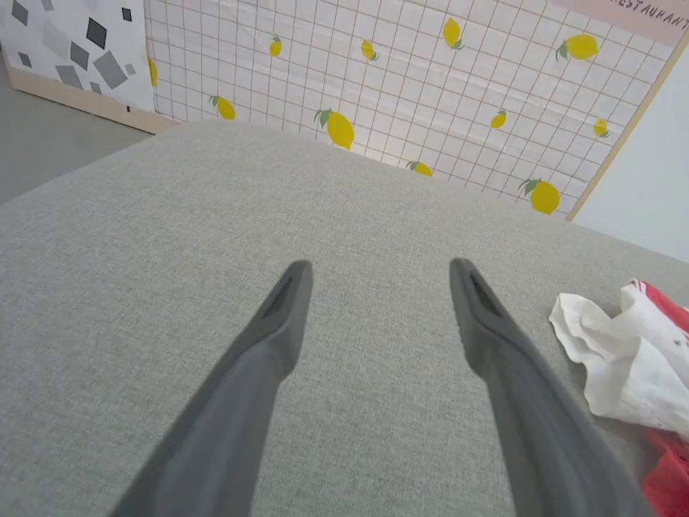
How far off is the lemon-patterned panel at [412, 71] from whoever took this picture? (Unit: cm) approx. 81.0 cm
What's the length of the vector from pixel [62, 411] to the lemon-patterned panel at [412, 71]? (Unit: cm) approx. 87.8 cm
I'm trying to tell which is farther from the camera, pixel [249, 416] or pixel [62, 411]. pixel [62, 411]
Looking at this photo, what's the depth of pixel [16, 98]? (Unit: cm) approx. 112.5 cm
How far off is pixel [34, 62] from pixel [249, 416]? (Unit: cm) approx. 150.7 cm
